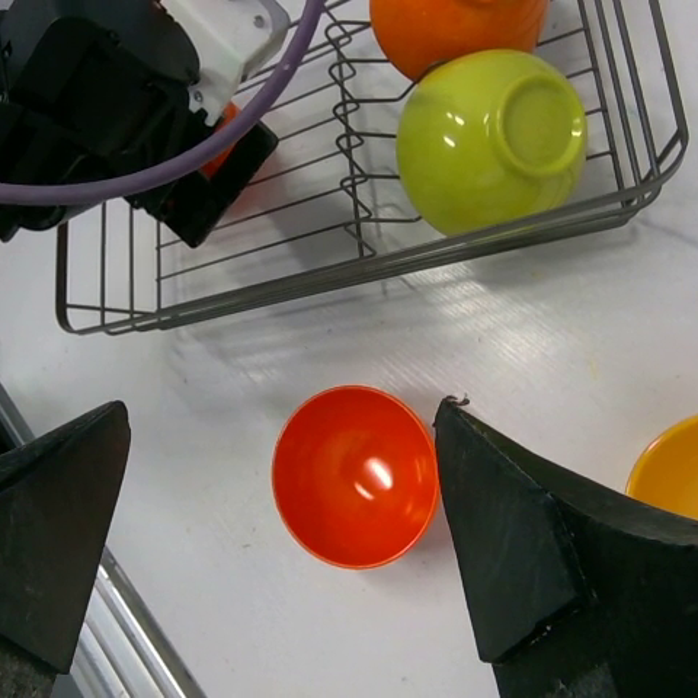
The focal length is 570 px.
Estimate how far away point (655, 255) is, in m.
0.34
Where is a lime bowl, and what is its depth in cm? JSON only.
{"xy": [492, 138], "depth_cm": 28.3}
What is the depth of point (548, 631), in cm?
8.0
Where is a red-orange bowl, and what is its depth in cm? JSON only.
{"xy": [354, 474], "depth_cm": 39.4}
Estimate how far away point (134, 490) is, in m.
0.51
